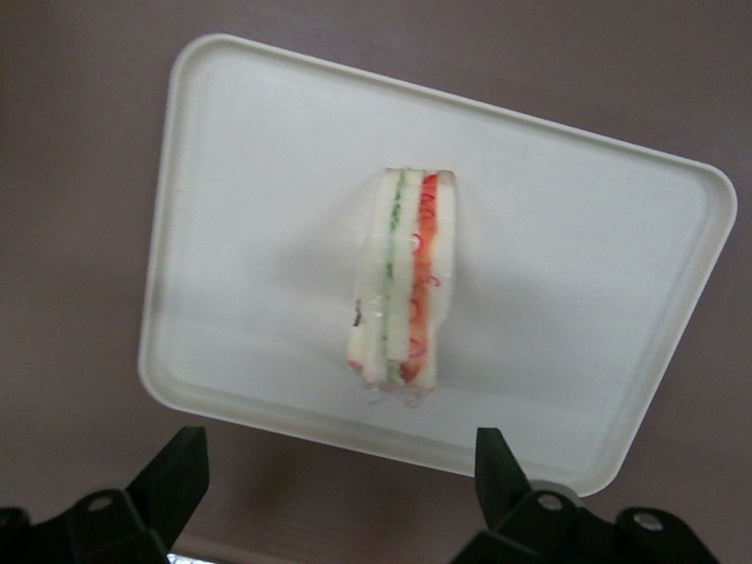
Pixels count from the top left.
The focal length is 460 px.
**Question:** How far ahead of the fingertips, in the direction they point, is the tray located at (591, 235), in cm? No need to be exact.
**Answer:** It's 16 centimeters.

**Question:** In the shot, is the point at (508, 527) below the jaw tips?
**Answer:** Yes.

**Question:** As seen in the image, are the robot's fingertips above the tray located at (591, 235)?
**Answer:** No.

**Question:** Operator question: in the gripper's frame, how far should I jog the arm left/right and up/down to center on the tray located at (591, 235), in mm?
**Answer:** It's 160 millimeters right and 63 millimeters up in the gripper's frame.

